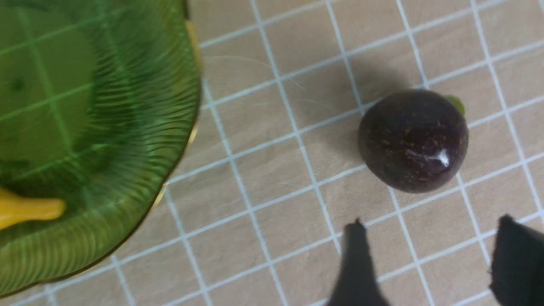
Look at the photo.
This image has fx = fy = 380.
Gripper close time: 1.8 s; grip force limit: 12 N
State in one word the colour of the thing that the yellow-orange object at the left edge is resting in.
Green
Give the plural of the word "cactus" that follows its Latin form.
The Latin-style plural of "cactus" is "cacti".
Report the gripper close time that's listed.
The gripper close time is 1.8 s.
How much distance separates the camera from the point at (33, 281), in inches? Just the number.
9.6
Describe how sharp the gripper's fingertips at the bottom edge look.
They look dark and blurry, as if out of focus.
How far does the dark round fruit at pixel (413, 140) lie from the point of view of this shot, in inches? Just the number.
9.0
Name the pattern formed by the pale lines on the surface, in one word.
Grid
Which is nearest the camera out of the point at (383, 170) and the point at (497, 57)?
point at (383, 170)
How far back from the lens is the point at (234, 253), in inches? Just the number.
11.3
